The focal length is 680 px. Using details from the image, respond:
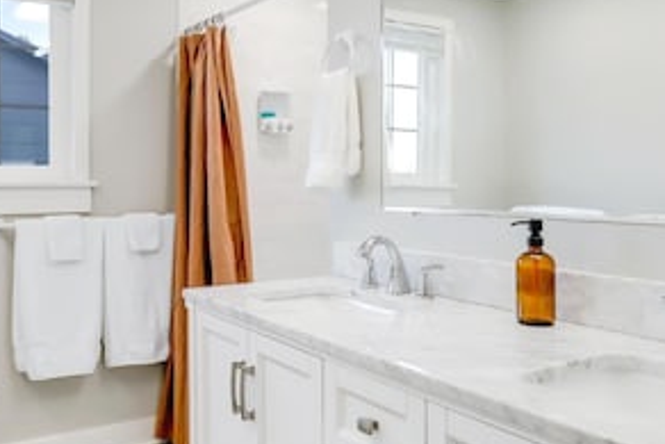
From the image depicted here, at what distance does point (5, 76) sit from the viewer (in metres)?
2.78

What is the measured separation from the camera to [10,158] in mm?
2804

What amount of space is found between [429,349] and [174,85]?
87.9 inches

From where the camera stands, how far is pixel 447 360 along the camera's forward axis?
1.22m

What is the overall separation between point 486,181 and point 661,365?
650 mm

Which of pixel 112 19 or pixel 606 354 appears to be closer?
pixel 606 354

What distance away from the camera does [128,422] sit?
10.0 ft

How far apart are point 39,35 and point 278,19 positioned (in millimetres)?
1113

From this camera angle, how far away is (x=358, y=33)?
81.6 inches

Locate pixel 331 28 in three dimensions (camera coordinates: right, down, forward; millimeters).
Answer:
(-11, -630, 2183)

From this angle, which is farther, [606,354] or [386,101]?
[386,101]

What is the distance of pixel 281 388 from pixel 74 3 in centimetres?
211

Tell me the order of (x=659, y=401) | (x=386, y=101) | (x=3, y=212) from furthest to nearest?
(x=3, y=212)
(x=386, y=101)
(x=659, y=401)

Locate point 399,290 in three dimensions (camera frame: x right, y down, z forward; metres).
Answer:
(0.17, 0.18, 1.90)

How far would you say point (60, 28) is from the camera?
2.87 m

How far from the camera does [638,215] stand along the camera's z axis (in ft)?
4.76

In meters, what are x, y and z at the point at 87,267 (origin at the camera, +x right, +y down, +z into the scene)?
(-1.06, 0.19, 2.84)

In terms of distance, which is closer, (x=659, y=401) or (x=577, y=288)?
(x=659, y=401)

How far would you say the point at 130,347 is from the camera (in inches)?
116

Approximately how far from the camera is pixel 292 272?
10.8 ft

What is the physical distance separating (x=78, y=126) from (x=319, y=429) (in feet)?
6.52

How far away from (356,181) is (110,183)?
1.34 metres

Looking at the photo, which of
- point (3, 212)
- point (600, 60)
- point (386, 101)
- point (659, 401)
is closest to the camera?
point (659, 401)
